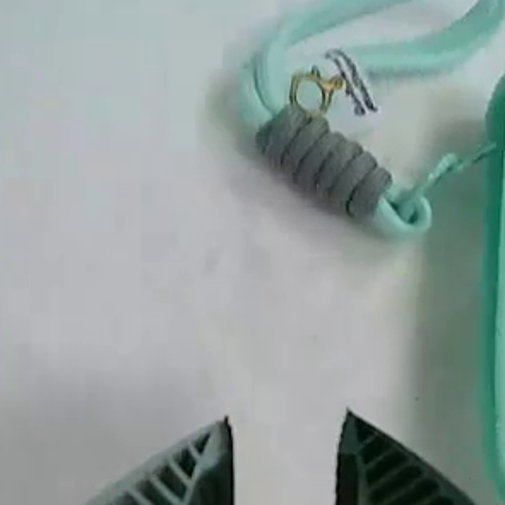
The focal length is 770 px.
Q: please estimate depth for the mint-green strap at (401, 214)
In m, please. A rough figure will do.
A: ~0.23 m
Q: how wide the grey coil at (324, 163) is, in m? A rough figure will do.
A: ~0.02 m
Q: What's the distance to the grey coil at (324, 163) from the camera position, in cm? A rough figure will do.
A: ~23 cm
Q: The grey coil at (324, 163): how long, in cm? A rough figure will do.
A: ~4 cm
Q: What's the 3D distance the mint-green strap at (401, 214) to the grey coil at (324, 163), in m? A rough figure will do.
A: ~0.03 m
